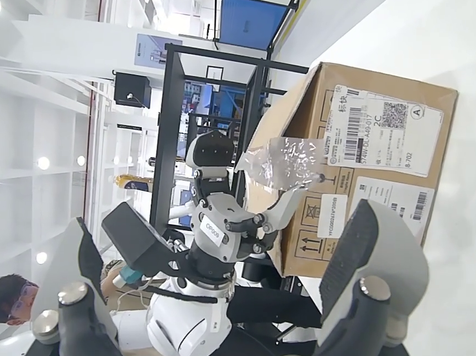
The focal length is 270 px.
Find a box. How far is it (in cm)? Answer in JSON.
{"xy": [387, 131], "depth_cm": 29.3}
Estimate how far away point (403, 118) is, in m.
0.292
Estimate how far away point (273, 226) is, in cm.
24.3
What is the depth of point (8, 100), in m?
3.602
